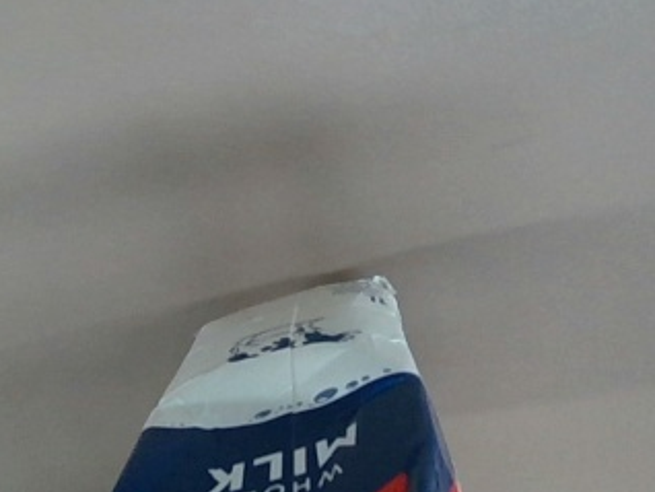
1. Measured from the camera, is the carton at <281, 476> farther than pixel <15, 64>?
No
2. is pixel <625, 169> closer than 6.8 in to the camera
No
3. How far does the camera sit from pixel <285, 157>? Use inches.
12.7 in
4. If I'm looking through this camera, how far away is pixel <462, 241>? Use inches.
13.0 in
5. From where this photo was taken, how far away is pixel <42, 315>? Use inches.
13.5 in
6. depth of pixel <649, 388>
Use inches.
13.6 in
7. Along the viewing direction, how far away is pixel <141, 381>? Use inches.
13.8 in
